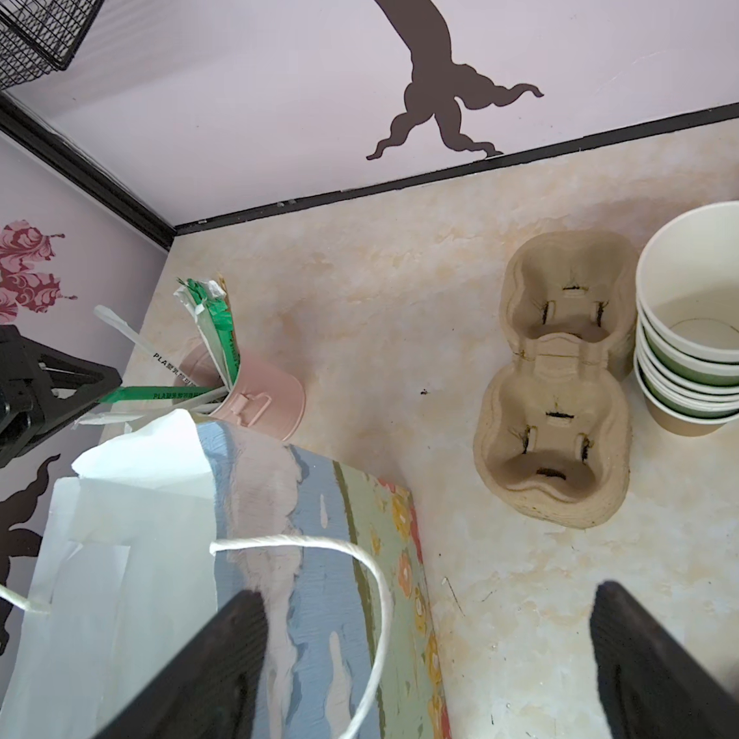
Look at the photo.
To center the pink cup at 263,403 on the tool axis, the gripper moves 17.5 cm to the left and 17.3 cm down.
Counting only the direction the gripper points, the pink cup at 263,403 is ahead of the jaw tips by 35.2 cm.
